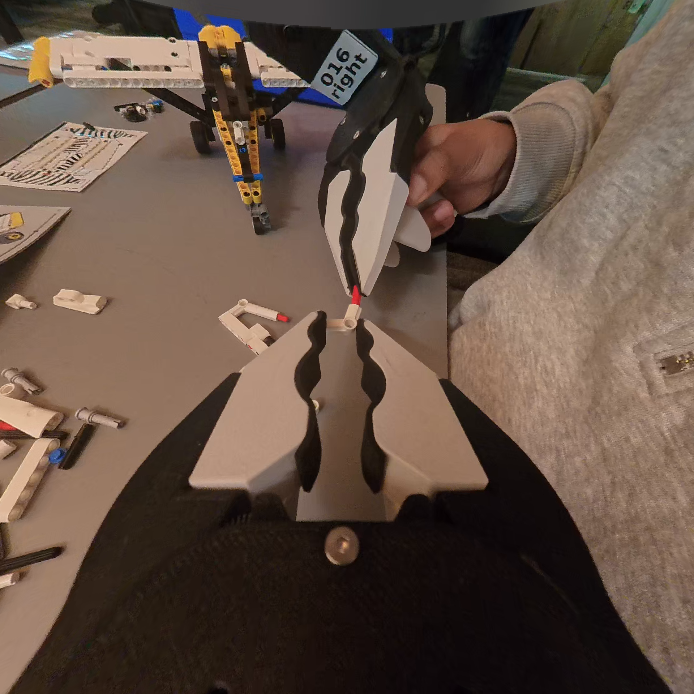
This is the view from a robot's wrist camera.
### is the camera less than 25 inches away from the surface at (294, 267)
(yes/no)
Yes.

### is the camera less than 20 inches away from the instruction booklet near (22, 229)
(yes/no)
Yes.

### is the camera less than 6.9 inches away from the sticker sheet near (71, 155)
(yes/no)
No.

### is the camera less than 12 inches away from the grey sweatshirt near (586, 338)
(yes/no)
Yes.

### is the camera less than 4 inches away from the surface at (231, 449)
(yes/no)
Yes.

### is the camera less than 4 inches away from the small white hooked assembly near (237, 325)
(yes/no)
No.

